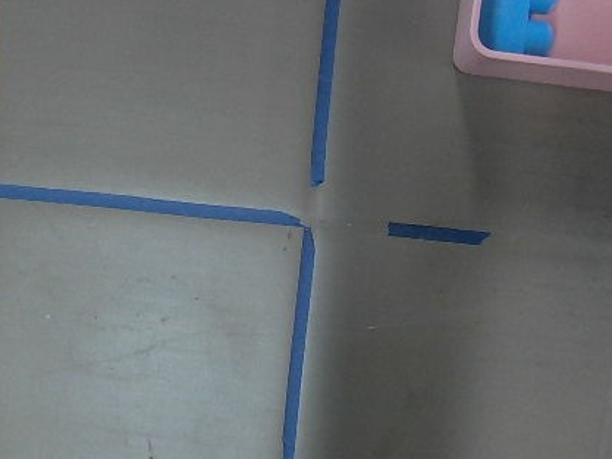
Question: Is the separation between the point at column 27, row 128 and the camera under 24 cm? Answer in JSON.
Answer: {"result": false}

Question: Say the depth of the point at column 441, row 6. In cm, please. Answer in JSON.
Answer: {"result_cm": 48.1}

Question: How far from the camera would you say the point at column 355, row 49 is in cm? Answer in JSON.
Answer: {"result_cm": 48.4}

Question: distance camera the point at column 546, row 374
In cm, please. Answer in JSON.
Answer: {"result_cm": 49.7}

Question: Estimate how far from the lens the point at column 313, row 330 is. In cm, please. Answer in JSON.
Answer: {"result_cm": 49.9}

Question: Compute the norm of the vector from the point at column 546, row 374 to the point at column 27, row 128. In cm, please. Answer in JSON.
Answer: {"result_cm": 41.7}

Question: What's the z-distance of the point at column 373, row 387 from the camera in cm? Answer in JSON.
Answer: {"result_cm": 50.1}

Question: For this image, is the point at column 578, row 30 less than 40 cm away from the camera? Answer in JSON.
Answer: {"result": false}

